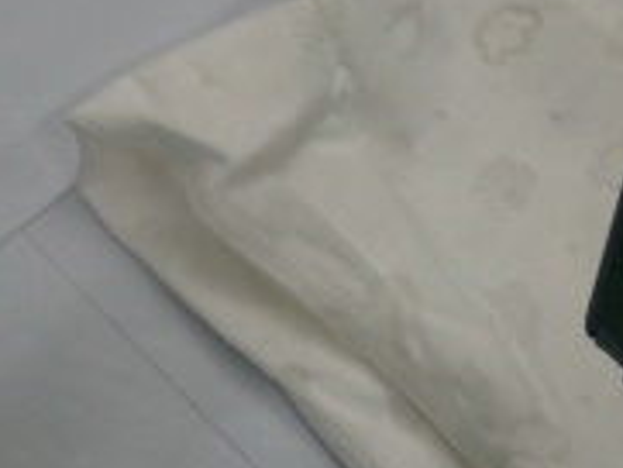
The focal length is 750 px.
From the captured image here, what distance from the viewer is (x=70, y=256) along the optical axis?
15.7cm

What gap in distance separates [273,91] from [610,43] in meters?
0.106

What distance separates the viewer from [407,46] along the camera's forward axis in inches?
7.97

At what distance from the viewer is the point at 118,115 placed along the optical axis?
151 millimetres

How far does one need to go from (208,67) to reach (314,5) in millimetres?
30

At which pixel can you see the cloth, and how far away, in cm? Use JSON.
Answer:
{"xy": [542, 190], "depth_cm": 20.6}

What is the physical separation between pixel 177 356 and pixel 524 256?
0.091 metres

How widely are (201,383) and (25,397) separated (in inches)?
1.43

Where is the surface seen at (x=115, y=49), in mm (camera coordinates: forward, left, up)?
(183, 49, 46)

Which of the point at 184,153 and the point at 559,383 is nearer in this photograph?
the point at 184,153

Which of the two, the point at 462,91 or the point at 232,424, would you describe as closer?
the point at 232,424

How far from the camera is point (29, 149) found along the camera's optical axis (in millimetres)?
165

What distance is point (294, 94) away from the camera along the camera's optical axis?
0.547 ft

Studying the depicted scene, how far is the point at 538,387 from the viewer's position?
0.177 m

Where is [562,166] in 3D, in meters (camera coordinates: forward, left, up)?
(0.211, -0.064, 0.017)

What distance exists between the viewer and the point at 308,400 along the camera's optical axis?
15.7 centimetres

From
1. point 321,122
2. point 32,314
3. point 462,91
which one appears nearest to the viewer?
point 32,314

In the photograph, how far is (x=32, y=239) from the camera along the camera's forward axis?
0.156 metres
